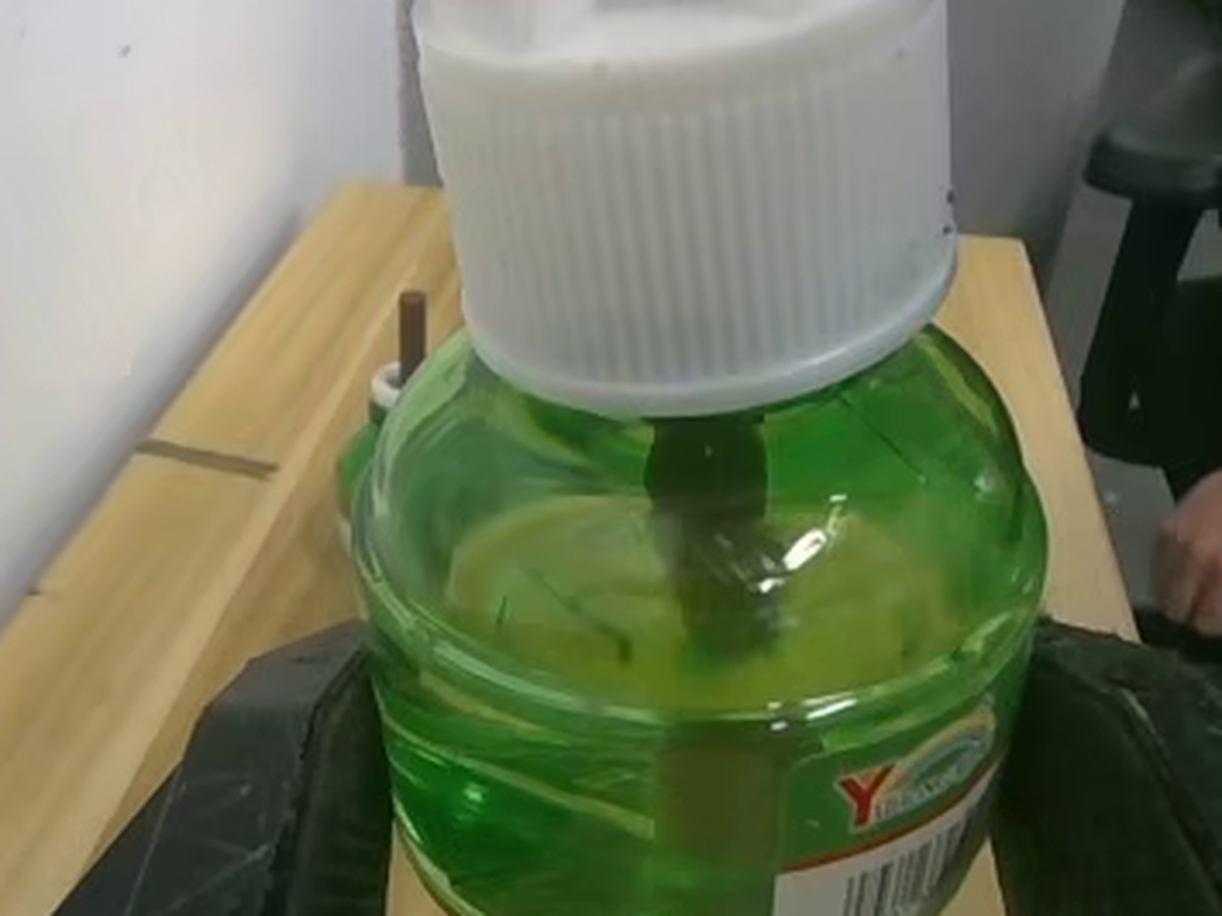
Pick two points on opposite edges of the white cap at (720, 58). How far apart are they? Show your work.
True size ≈ 2.4 cm
Edges: (423, 72), (946, 48)
Size in the image = √((946 − 423)² + (72 − 48)²) = 524 px
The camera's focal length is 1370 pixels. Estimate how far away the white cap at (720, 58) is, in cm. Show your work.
Depth = focal length × true size ÷ size in the image = 1370 × 2.4 ÷ 524 = 6.3 cm
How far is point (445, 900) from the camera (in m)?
0.092
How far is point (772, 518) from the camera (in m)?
0.070
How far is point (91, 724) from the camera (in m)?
0.320
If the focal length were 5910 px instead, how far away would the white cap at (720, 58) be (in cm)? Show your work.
Depth = focal length × true size ÷ size in the image = 5910 × 2.4 ÷ 524 = 27.1 cm
